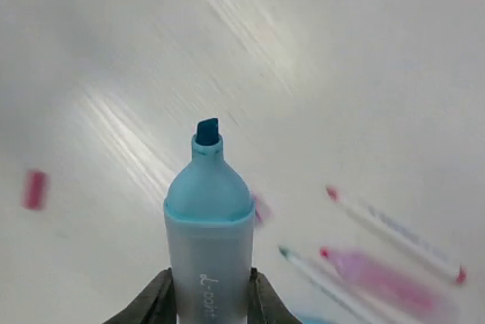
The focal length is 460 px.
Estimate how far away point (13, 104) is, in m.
0.372
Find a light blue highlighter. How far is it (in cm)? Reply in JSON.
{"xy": [208, 207], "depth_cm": 11.4}
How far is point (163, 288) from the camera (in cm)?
12.5
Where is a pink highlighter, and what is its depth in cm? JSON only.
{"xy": [359, 269], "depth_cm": 32.4}
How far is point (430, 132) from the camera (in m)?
0.312
